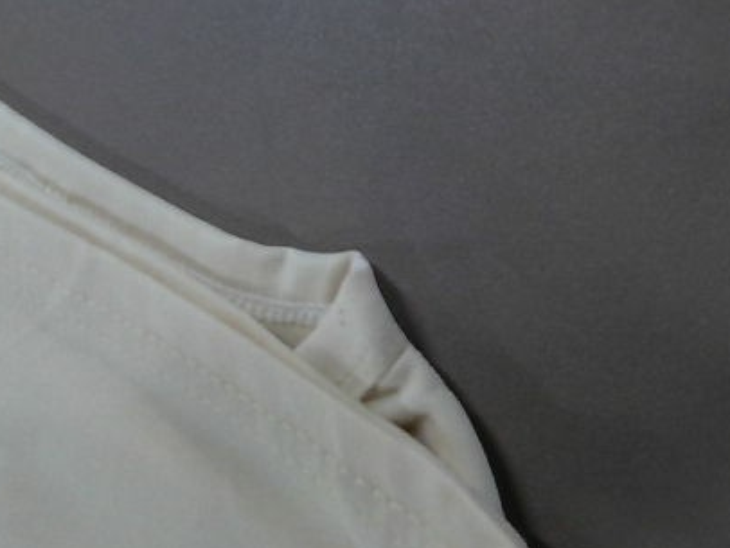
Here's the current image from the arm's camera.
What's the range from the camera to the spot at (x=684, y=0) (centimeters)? 15.5 cm
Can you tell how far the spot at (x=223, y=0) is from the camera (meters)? 0.193 m
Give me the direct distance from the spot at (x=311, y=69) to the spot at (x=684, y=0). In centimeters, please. 7.9 cm
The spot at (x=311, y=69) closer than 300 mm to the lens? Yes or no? yes
